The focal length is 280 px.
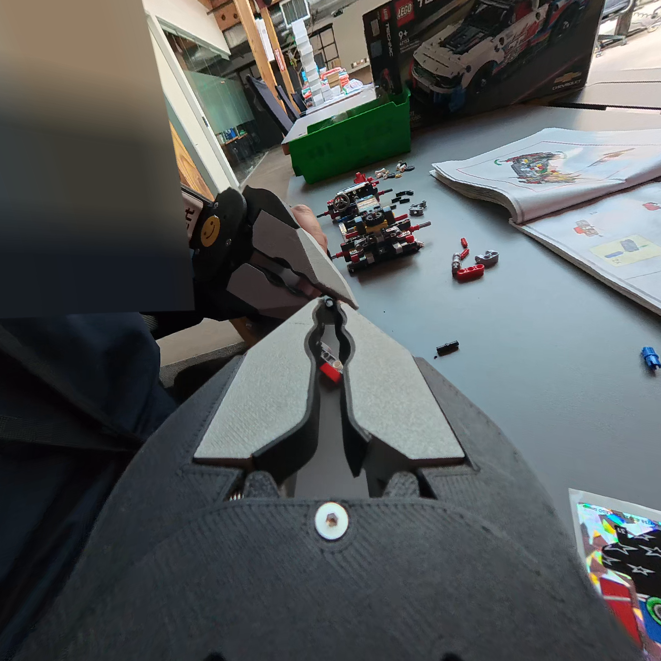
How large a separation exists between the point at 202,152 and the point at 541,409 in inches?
214.84

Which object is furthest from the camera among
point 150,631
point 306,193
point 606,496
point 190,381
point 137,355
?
point 306,193

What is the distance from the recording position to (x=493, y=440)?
68 mm

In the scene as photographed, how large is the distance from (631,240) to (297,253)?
0.272 meters

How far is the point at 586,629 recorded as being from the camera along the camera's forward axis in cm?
4.1

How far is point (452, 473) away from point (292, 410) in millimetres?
41

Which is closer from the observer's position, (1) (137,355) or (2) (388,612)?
(2) (388,612)

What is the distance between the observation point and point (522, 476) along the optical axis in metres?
0.061

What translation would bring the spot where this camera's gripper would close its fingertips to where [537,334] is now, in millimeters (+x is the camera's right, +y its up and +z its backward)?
(148, -17, -44)

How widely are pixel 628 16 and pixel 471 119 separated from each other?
201.89 inches

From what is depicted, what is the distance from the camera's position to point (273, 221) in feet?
0.610

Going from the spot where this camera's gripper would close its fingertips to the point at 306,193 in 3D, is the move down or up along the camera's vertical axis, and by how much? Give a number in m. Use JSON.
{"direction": "up", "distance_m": 0.313}

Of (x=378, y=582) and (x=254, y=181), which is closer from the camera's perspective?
(x=378, y=582)

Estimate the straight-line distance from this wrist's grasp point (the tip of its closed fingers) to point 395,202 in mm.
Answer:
375

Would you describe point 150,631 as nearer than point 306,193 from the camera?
Yes

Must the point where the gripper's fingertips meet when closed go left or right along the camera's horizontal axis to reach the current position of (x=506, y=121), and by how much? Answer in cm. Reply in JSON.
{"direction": "right", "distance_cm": 37.0}

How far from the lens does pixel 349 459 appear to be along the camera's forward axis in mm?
161

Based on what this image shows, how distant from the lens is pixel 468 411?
7.6cm

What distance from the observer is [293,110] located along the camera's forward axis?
10.262ft

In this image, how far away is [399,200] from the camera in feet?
1.469

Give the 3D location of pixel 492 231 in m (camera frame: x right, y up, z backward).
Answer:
(0.179, 0.109, -0.306)

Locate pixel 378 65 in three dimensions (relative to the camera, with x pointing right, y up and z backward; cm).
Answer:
(12.2, 67.6, -70.7)

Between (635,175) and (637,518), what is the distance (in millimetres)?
323

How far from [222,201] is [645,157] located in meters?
0.415

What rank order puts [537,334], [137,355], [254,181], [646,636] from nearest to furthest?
[646,636] → [537,334] → [137,355] → [254,181]

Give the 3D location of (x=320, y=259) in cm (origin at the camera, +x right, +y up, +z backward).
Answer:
(-0.6, 4.2, -16.5)

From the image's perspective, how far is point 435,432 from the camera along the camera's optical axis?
0.231 feet
